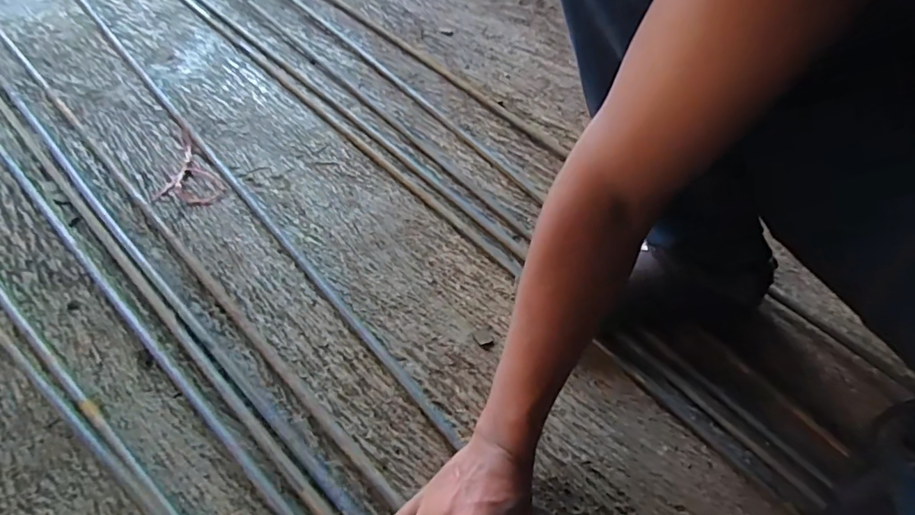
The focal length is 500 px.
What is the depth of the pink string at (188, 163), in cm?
69.4
